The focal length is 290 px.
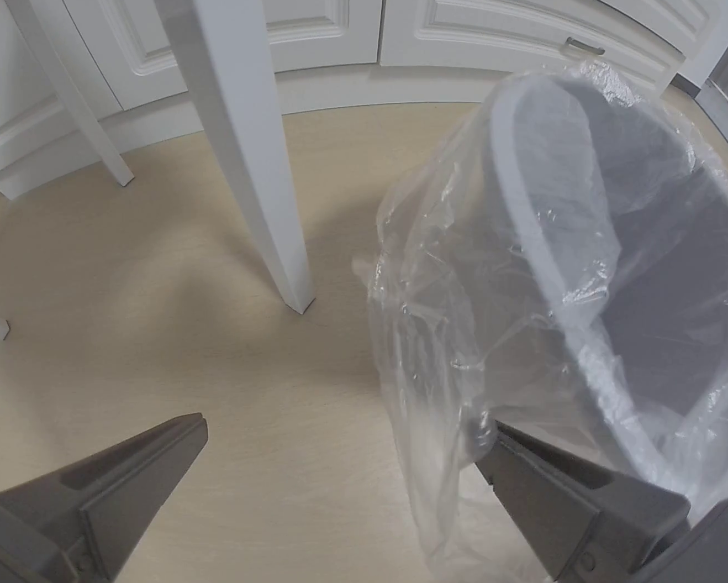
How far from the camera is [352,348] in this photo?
0.990 feet

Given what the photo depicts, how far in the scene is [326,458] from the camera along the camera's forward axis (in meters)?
0.26

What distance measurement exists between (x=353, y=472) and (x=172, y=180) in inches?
18.22

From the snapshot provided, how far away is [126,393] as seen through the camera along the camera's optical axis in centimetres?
25.5

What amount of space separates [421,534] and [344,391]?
0.560 ft

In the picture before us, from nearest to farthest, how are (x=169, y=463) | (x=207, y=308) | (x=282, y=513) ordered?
(x=169, y=463) < (x=282, y=513) < (x=207, y=308)

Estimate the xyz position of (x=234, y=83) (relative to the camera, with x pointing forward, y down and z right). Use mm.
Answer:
(76, -70, -42)

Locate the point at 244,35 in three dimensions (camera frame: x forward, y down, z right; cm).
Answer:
(6.6, -8.1, -3.6)

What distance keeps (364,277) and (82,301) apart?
0.39 metres

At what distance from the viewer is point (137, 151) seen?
0.38 meters

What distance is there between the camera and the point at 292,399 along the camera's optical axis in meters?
0.28

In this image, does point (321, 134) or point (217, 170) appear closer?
point (217, 170)

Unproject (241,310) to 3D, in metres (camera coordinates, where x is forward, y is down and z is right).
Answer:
(0.305, 0.022, -0.137)

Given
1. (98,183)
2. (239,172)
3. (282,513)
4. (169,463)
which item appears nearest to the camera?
(169,463)

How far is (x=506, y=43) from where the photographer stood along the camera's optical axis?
0.35 m

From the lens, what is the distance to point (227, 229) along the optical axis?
0.34m

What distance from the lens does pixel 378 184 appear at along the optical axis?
383 millimetres

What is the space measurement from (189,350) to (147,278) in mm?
120

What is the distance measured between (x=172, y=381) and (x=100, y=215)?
307 mm

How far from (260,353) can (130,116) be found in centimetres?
43.1

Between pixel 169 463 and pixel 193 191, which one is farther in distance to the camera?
pixel 193 191

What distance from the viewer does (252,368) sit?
28.4cm

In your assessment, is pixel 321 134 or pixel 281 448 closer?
pixel 281 448
